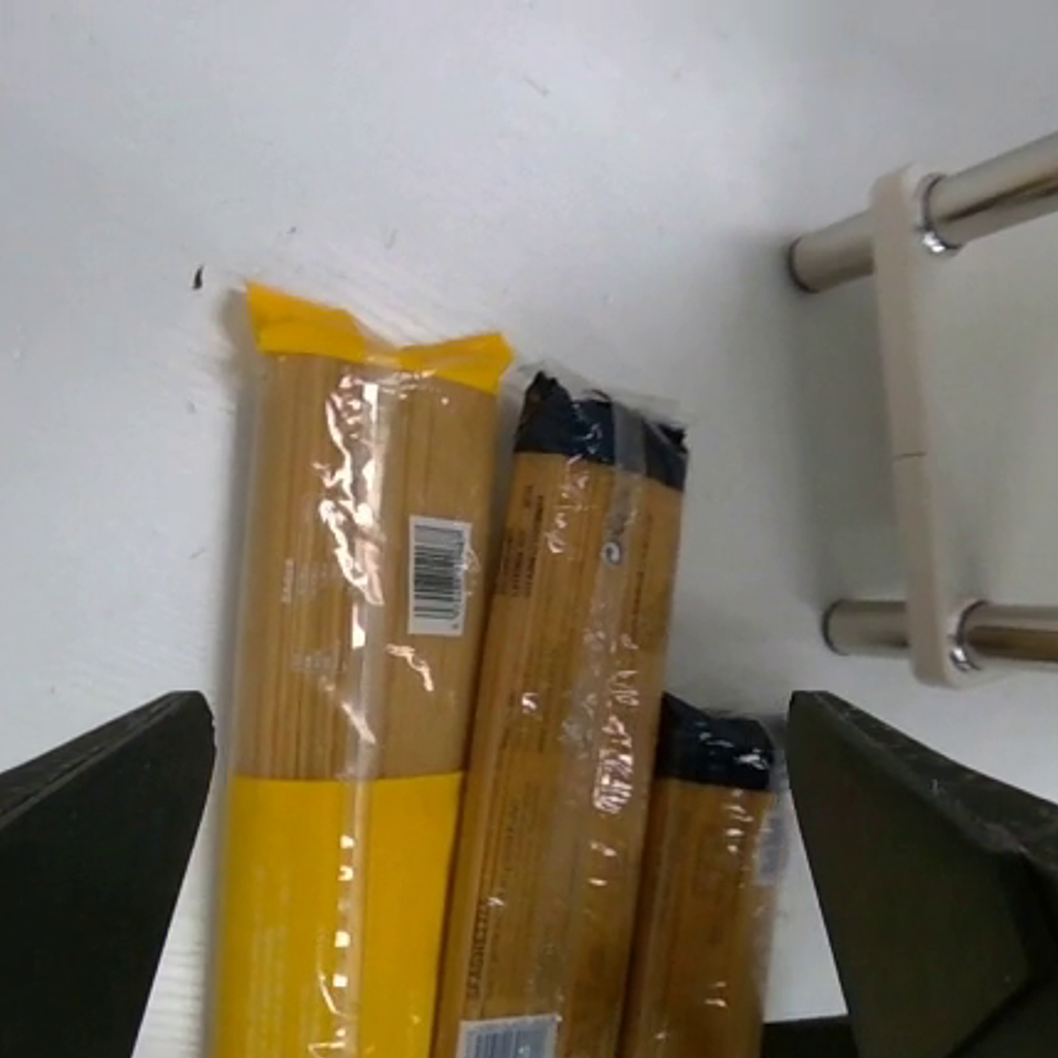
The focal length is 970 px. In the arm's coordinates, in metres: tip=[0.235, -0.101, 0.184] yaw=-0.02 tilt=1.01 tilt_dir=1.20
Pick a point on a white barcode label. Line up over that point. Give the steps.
White barcode label: at (504, 1054)
Where the gripper would land: (259, 675)
Error right in the image: about 0.080 m
Error up in the image: about -0.128 m
Image right, in the arm's axes = (cos(yaw), sin(yaw)) = (cos(-0.02), sin(-0.02)) = (1.000, -0.020)
Image up, in the arm's axes = (-sin(yaw), cos(yaw)) = (0.020, 1.000)
Move = error right * image right + error up * image up = 0.080 * (1.000, -0.020) + (-0.128) * (0.020, 1.000) = (0.077, -0.130) m
New position = tip + move = (0.235, -0.101) + (0.077, -0.130) = (0.312, -0.231) m
Length of the move = sqrt(0.077^2 + (-0.130)^2) = 0.151 m
Lined up before the move (within 0.02 m)? 0.151 >= 0.02, so no
